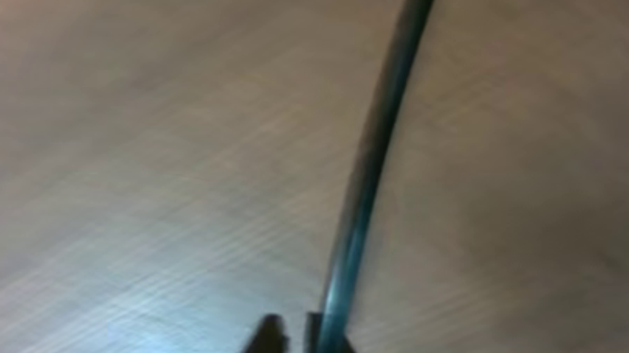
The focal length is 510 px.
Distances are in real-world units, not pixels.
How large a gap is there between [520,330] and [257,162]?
8.9 centimetres

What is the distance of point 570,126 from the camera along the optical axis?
0.431ft

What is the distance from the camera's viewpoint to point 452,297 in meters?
0.14

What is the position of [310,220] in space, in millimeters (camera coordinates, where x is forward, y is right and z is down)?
(155, -1, 13)

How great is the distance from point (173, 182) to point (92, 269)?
4.6 cm

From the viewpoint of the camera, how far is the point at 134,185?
181mm

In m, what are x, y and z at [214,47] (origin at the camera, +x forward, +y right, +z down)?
(0.176, -0.036, -0.046)

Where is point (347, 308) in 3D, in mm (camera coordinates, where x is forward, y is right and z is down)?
(147, 9, 38)

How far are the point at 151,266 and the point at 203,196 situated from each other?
0.102 ft

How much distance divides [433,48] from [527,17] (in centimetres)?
2.6

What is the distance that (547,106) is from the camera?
13.4cm

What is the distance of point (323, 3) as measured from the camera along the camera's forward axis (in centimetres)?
16.2

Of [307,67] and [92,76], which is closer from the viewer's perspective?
[307,67]

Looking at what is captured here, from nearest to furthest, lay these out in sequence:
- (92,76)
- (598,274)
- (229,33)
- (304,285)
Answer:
(598,274)
(304,285)
(229,33)
(92,76)

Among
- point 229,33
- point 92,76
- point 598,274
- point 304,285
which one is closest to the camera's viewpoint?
point 598,274

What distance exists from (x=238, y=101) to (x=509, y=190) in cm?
8.9

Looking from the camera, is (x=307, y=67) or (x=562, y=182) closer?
(x=562, y=182)

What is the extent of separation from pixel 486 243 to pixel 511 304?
16mm

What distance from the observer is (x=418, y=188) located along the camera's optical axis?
5.66 inches

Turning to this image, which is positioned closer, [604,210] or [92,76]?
[604,210]

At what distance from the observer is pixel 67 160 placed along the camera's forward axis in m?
0.20

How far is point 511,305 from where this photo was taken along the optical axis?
0.432 ft

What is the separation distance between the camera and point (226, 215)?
0.543ft
